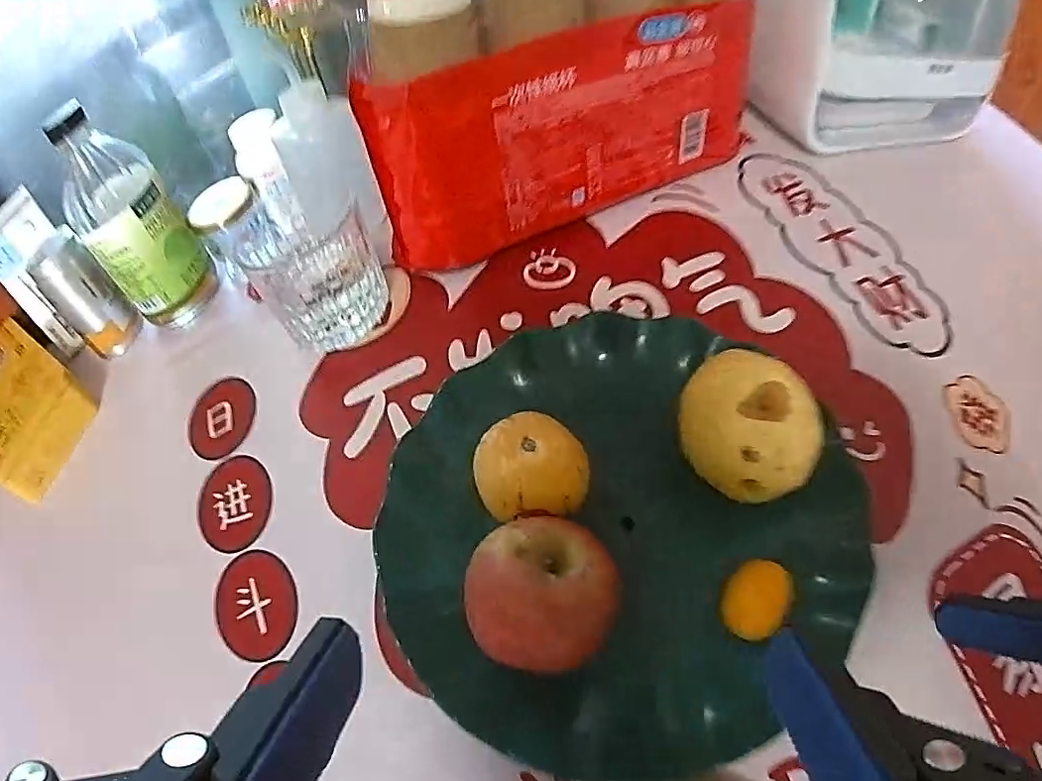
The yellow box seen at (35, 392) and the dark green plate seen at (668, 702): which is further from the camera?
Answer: the yellow box
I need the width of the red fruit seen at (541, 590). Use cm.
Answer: 6.2 centimeters
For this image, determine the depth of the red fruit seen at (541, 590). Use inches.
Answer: 9.1 inches
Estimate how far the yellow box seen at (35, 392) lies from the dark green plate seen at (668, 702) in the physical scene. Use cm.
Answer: 47.6 centimeters
